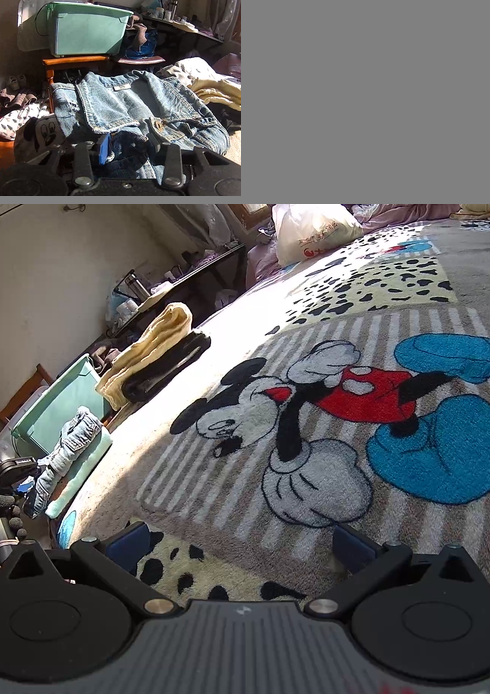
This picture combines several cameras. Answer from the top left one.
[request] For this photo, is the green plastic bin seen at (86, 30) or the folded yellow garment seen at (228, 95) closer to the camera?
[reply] the folded yellow garment
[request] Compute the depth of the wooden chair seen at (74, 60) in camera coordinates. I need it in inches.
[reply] approximately 29.8 inches
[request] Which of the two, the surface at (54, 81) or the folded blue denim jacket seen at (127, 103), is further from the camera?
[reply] the surface at (54, 81)
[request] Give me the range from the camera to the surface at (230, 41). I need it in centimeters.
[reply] approximately 130.7 centimeters
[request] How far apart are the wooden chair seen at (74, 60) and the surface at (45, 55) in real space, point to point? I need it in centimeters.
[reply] approximately 17.4 centimeters
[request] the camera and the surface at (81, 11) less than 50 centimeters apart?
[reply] no
